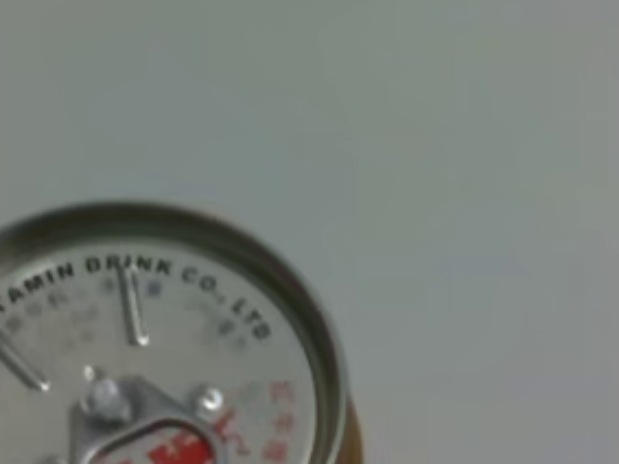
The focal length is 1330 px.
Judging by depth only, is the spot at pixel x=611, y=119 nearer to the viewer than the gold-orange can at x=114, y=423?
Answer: No
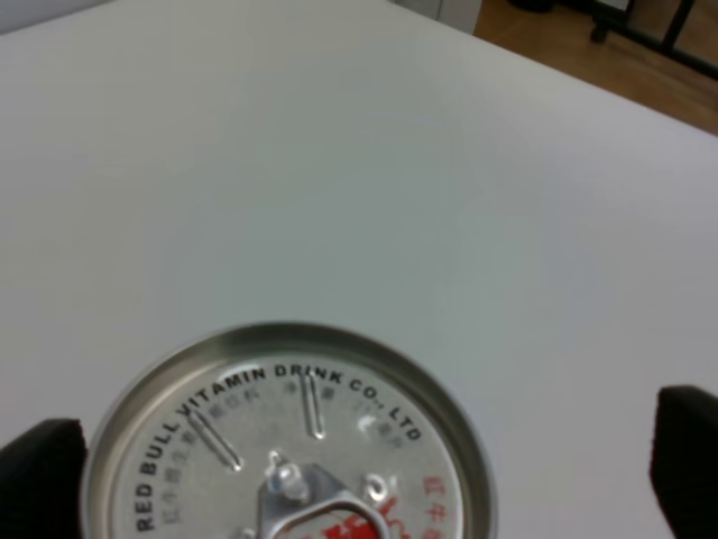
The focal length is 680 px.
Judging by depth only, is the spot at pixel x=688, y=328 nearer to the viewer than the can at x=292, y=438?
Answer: No
